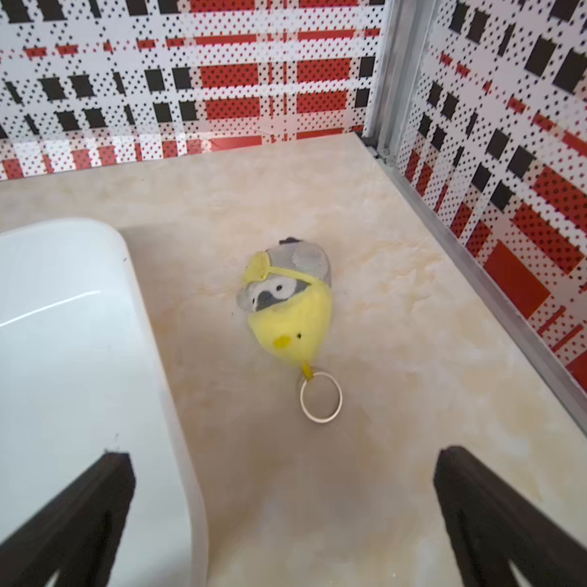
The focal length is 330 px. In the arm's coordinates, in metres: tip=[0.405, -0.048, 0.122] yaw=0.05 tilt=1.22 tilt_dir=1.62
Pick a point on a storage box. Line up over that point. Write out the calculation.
Storage box: at (167, 409)
Going straight down, the gripper lands at: (280, 541)
Offset right in the picture ≈ -0.051 m
Offset up in the picture ≈ 0.037 m
Picture right, in the arm's axes = (cos(yaw), sin(yaw)) = (cos(0.05), sin(0.05)) = (0.999, 0.050)
Picture up, in the arm's axes = (-sin(yaw), cos(yaw)) = (-0.050, 0.999)
Move = offset right × picture right + offset up × picture up = -0.051 × (0.999, 0.050) + 0.037 × (-0.050, 0.999) = (-0.053, 0.034) m
New position = tip + move = (0.405, -0.048) + (-0.053, 0.034) = (0.352, -0.014) m
Distance to move = √((-0.053)² + 0.034²) = 0.063 m
Lined up before moving (within 0.02 m)? 0.063 ≥ 0.02, so no
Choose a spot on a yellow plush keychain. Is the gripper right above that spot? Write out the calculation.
Yellow plush keychain: at (291, 314)
Going straight down, the gripper lands at: (280, 541)
Offset right in the picture ≈ 0.006 m
Offset up in the picture ≈ 0.101 m
Picture right, in the arm's axes = (cos(yaw), sin(yaw)) = (cos(0.05), sin(0.05)) = (0.999, 0.050)
Picture up, in the arm's axes = (-sin(yaw), cos(yaw)) = (-0.050, 0.999)
Move = offset right × picture right + offset up × picture up = 0.006 × (0.999, 0.050) + 0.101 × (-0.050, 0.999) = (0.001, 0.101) m
New position = tip + move = (0.405, -0.048) + (0.001, 0.101) = (0.406, 0.053) m
Distance to move = √(0.001² + 0.101²) = 0.101 m
Lined up (within 0.02 m)? 0.101 ≥ 0.02, so no
